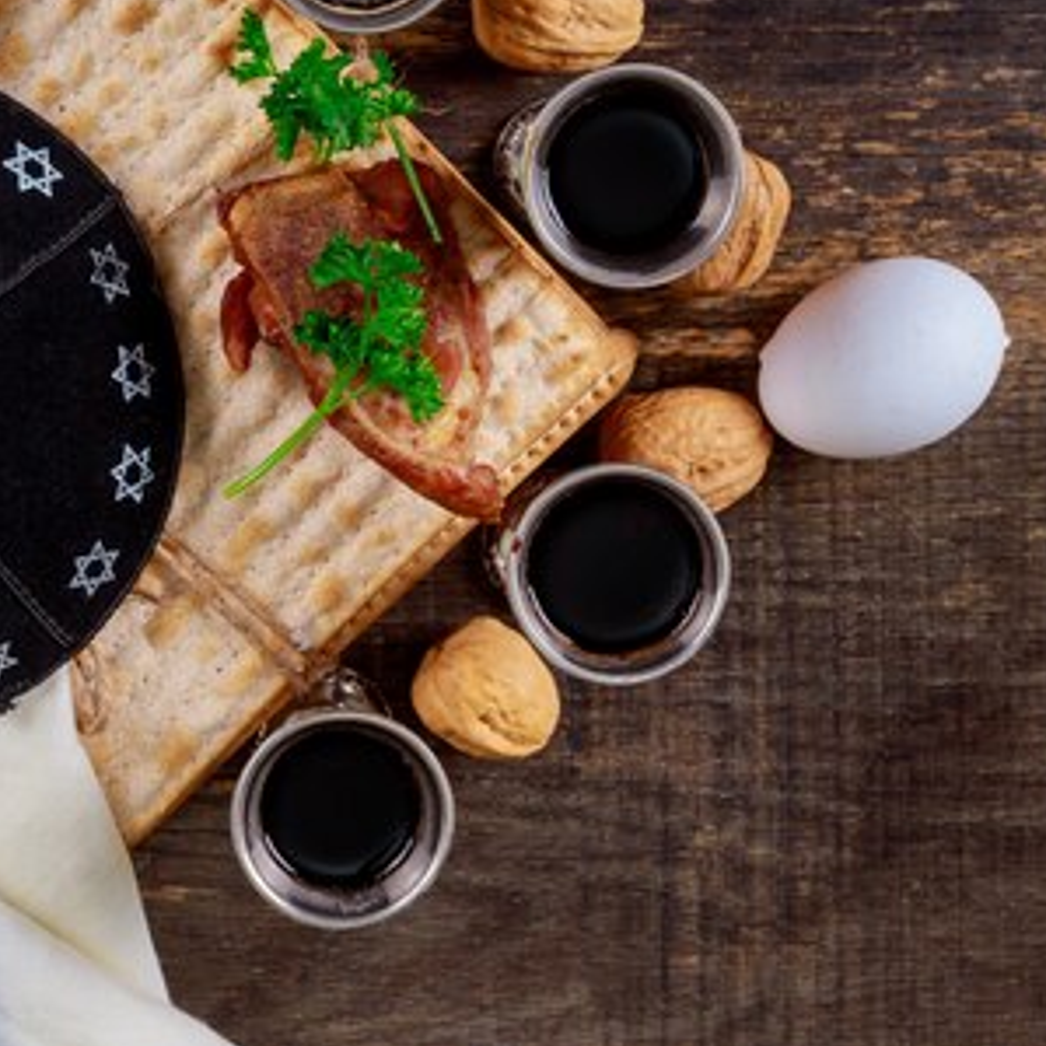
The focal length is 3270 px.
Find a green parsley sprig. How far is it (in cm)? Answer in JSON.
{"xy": [362, 341], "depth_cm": 75.8}
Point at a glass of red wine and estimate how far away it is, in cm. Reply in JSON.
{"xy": [341, 813], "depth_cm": 82.5}
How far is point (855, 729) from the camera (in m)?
0.850
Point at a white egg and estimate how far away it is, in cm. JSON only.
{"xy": [883, 358], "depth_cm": 79.3}
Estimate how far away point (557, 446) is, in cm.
82.3
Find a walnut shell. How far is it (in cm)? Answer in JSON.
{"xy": [554, 5], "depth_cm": 80.2}
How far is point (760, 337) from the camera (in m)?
0.842
